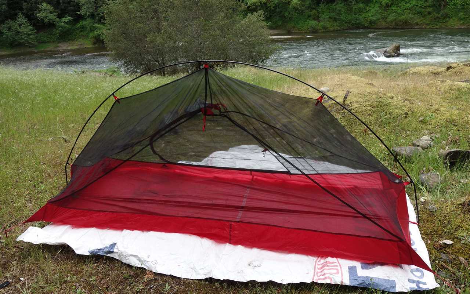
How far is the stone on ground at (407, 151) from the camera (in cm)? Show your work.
Opposite edges: (392, 150), (422, 150)
Actual size ≈ 36.3 cm
Size in the image = 422 − 392 = 30 px
Focal length ≈ 310 px
Distance = focal length × actual size / size in the image = 310 × 36.3 / 30 = 375.1 cm
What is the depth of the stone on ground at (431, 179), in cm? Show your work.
Opposite edges: (418, 179), (441, 179)
Actual size ≈ 23.1 cm
Size in the image = 441 − 418 = 23 px
Distance = focal length × actual size / size in the image = 310 × 23.1 / 23 = 311.3 cm
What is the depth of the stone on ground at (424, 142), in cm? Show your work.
Opposite edges: (413, 146), (430, 138)
Actual size ≈ 24.1 cm
Size in the image = √((430 − 413)² + (146 − 138)²) = 19 px
Distance = focal length × actual size / size in the image = 310 × 24.1 / 19 = 393.2 cm
